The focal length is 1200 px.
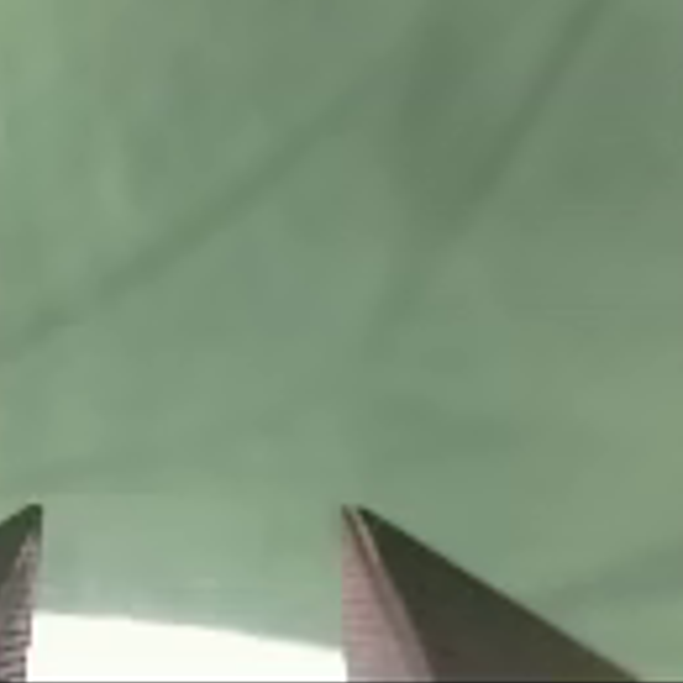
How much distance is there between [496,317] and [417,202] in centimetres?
2.8

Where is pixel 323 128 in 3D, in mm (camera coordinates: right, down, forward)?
(-4, -45, 256)

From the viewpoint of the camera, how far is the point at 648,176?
8.76 inches

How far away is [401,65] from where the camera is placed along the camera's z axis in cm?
24.2

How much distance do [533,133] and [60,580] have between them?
19.3 cm

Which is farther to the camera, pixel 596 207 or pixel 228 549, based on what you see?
pixel 228 549

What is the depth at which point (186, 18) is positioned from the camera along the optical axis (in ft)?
0.878

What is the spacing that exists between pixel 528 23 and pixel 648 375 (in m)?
0.069

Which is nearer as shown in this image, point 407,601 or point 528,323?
point 407,601

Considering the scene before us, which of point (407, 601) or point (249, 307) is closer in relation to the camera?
point (407, 601)

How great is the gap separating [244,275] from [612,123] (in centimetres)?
9.2

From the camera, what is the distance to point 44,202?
0.307m

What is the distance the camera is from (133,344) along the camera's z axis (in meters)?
0.303

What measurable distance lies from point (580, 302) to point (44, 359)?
0.502 feet

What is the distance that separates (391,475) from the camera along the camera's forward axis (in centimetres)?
27.0

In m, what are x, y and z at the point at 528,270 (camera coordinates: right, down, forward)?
(0.036, -0.014, 0.240)

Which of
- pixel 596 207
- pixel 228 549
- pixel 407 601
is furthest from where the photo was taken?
pixel 228 549

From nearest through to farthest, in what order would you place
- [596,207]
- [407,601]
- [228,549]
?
[407,601], [596,207], [228,549]

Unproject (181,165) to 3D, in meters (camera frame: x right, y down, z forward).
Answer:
(-0.037, -0.041, 0.280)

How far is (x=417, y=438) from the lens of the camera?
0.264 m

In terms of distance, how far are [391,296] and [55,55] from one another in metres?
0.108

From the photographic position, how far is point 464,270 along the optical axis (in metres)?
0.247

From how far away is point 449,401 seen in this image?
25.7cm
